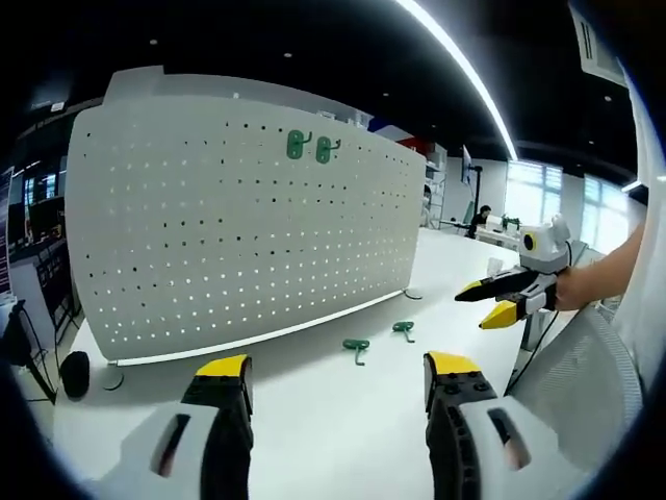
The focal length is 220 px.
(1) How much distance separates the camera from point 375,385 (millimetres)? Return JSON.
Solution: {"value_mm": 269}
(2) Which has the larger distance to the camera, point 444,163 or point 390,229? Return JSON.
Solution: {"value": "point 444,163"}
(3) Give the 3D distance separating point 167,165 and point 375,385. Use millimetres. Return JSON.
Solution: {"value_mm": 400}
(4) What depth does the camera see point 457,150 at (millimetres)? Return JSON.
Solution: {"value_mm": 4527}
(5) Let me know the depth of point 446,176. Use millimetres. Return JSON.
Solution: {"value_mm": 4823}
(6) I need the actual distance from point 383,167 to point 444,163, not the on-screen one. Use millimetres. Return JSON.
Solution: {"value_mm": 5151}
